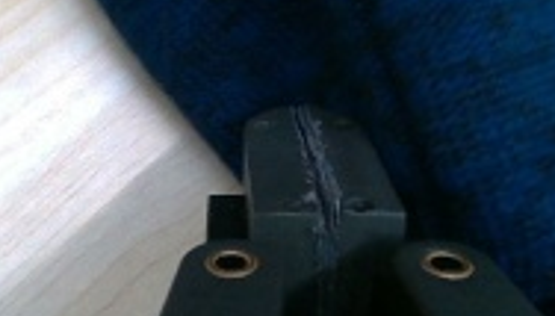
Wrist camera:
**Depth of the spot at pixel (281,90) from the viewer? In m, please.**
The spot at pixel (281,90) sits about 0.100 meters away.

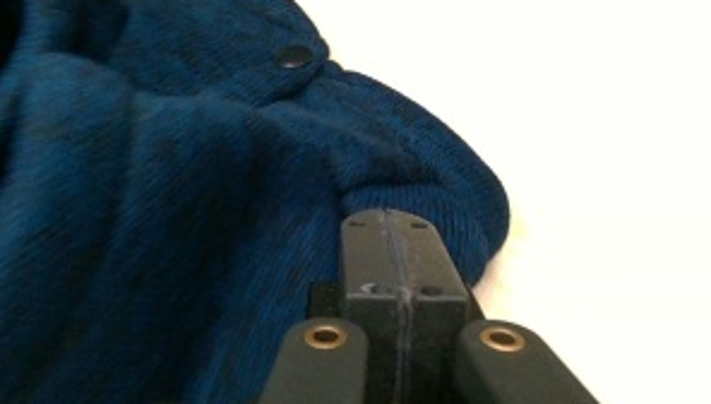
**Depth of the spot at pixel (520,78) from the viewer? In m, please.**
The spot at pixel (520,78) sits about 0.190 meters away.

